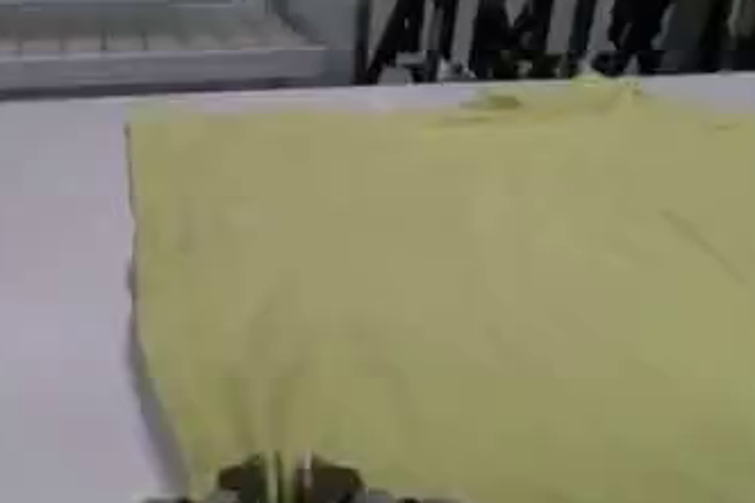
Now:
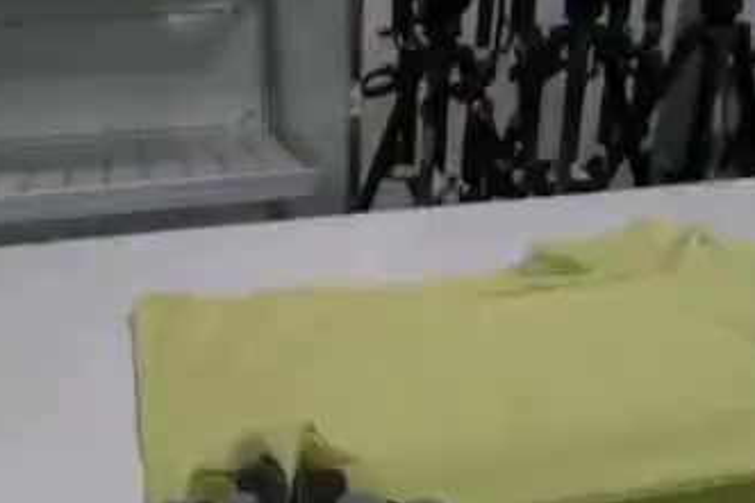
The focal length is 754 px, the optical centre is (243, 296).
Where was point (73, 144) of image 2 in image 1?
[67, 13]
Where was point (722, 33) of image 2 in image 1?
out of view
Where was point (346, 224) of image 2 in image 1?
[354, 96]
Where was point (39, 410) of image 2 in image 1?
[46, 254]
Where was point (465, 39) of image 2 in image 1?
out of view
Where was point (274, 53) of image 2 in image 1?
out of view
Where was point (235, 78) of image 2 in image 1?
out of view
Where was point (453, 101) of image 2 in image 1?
out of view
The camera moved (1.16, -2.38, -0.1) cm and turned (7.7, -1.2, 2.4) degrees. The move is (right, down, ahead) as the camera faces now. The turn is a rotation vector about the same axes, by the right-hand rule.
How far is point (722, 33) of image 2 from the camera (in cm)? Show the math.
Match in image 1: out of view, so can't triangulate
Estimated depth ≈ 130.6 cm
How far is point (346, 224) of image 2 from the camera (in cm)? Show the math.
Match in image 1: (354, 96)
Lens distortion: small
Corrected for the turn = (354, 96) rotated by (-7.7, 1.2, -2.4) degrees = (361, 196)
Disparity in y = 196 - 224 = -28 px
Pixels from centre = 196 - 296 = -100 px
Depth = (focal length * move down - pixels from centre * move ahead) / disparity = (754 * (-2.38) - (-100) * (-0.1)) / (-28) = (-1794.52 - 10) / (-28) = -1804.52 / (-28) = 64.4 cm
